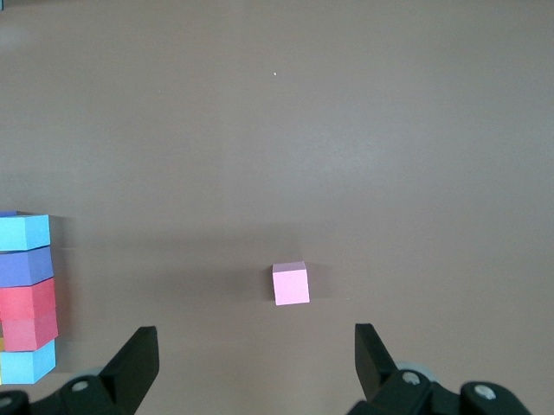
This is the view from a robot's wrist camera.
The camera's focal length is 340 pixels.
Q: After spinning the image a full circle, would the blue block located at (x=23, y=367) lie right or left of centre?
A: left
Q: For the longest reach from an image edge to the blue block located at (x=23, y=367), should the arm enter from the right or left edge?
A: right
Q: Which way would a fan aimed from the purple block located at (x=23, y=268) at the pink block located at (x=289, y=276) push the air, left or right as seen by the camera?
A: right
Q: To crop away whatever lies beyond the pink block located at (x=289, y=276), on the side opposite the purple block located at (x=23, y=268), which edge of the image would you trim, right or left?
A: right
